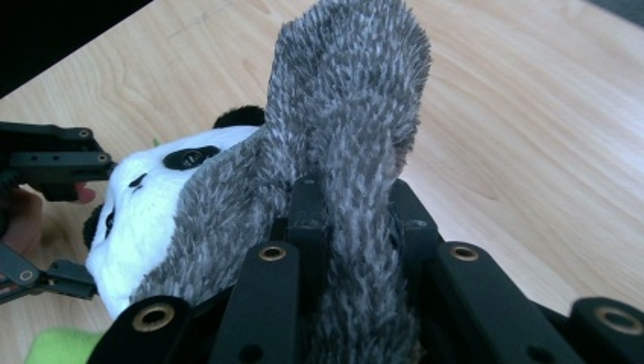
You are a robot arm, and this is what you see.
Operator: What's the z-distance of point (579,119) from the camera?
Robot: I'd say 23.5 cm.
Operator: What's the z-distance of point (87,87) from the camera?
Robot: I'd say 33.7 cm.
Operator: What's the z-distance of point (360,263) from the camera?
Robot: I'd say 7.5 cm.
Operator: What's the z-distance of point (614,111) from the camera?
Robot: I'd say 23.3 cm.
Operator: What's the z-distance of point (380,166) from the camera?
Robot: I'd say 8.6 cm.
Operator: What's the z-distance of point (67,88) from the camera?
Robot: I'd say 34.1 cm.
